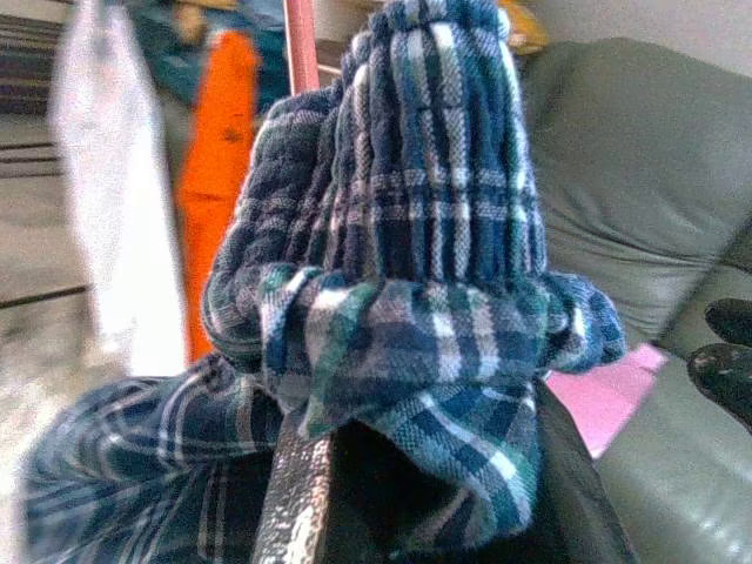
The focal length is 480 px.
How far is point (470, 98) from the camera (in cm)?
6.5
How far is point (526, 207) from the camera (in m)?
0.066
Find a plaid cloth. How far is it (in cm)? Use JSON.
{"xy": [431, 205], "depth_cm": 6.4}
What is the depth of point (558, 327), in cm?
6.4
